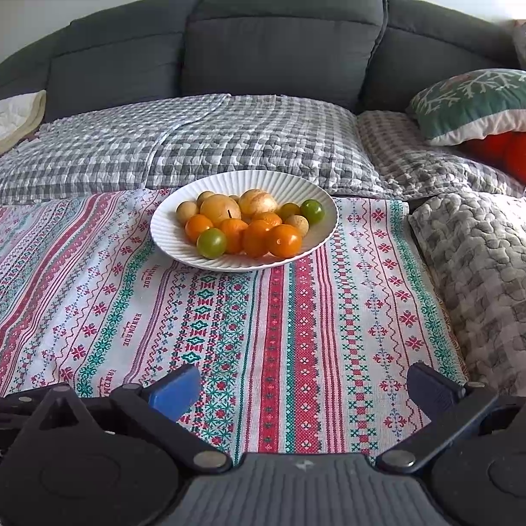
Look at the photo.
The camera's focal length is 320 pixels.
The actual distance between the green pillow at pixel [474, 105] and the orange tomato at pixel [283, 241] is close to 0.412 m.
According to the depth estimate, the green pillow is 0.401 m from the camera.
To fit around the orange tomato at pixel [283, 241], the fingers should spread 0.031 m.
